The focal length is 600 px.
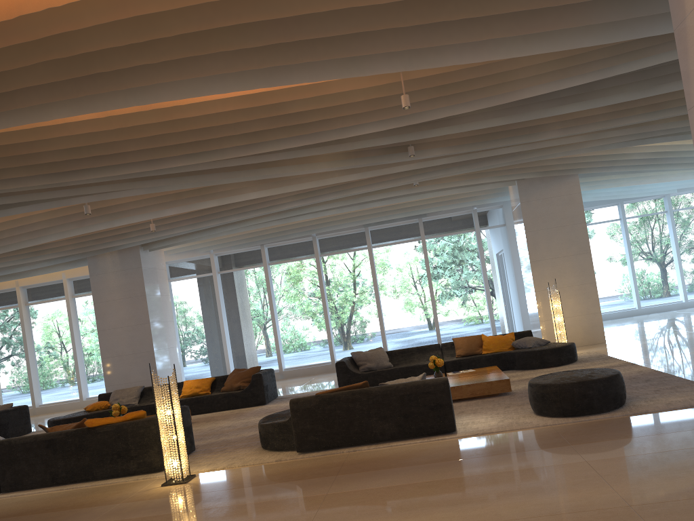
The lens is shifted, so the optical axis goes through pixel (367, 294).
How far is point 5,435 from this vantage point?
1129cm

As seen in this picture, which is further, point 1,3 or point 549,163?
point 549,163

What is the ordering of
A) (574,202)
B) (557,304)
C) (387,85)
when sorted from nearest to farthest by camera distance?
(387,85), (557,304), (574,202)

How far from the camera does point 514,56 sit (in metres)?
5.62

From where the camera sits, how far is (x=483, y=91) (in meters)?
6.89

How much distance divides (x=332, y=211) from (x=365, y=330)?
399 centimetres

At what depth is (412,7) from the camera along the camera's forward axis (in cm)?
502

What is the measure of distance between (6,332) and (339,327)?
9.27m

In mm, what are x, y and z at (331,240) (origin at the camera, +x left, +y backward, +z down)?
(938, -15626, -1422)

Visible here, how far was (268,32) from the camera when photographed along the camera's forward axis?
496cm

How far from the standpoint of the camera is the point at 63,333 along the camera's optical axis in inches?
644

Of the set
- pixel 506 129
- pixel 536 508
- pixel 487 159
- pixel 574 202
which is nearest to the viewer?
pixel 536 508

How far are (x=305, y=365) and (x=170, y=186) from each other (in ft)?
25.9

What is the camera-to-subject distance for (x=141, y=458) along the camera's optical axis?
21.0ft

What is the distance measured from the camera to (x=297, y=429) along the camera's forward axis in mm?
6205

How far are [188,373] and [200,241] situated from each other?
3544 millimetres

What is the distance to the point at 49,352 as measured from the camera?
16397 mm

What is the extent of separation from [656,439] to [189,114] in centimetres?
571

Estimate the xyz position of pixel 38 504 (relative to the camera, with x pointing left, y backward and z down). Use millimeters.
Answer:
(3226, -5885, 2046)

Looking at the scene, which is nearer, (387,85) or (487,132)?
(387,85)

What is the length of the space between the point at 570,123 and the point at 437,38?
13.8 ft

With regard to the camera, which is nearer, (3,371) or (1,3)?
(1,3)

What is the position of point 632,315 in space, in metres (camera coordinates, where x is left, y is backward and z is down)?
(-8.07, -18.31, 0.60)
